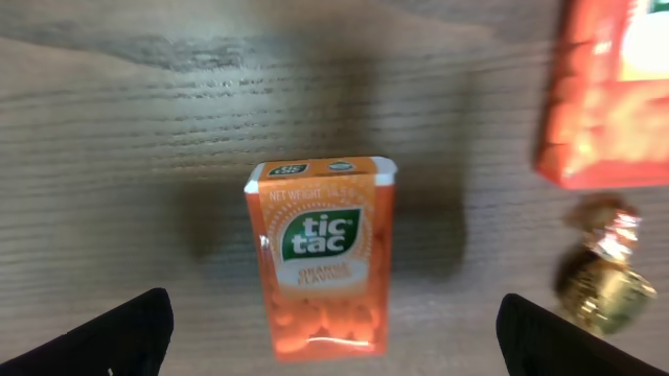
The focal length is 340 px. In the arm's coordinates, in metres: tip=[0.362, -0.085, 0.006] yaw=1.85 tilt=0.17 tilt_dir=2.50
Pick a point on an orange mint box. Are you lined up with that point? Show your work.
Orange mint box: at (323, 256)
Where the gripper would land: (327, 308)
Gap right in the image ≈ -0.001 m
Gap up in the image ≈ 0.019 m
Image right, in the arm's axes = (cos(yaw), sin(yaw)) = (cos(1.85), sin(1.85)) = (-0.276, 0.961)
Image up, in the arm's axes = (-sin(yaw), cos(yaw)) = (-0.961, -0.276)
Move = gap right · image right + gap up · image up = -0.001 · (-0.276, 0.961) + 0.019 · (-0.961, -0.276) = (-0.018, -0.006) m
New position = tip + move = (0.362, -0.085) + (-0.018, -0.006) = (0.344, -0.091) m
Distance to move = √((-0.018)² + (-0.006)²) = 0.019 m
Lined up (within 0.02 m)? 0.019 < 0.02, so yes
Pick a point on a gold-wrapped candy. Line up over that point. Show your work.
Gold-wrapped candy: at (601, 265)
Where the gripper would land: (327, 308)
Gap right in the image ≈ 0.086 m
Gap up in the image ≈ 0.007 m
Image right, in the arm's axes = (cos(yaw), sin(yaw)) = (cos(1.85), sin(1.85)) = (-0.276, 0.961)
Image up, in the arm's axes = (-sin(yaw), cos(yaw)) = (-0.961, -0.276)
Move = gap right · image right + gap up · image up = 0.086 · (-0.276, 0.961) + 0.007 · (-0.961, -0.276) = (-0.030, 0.081) m
New position = tip + move = (0.362, -0.085) + (-0.030, 0.081) = (0.332, -0.004) m
Distance to move = √((-0.030)² + 0.081²) = 0.086 m
Lined up before moving (within 0.02 m)? 0.086 ≥ 0.02, so no
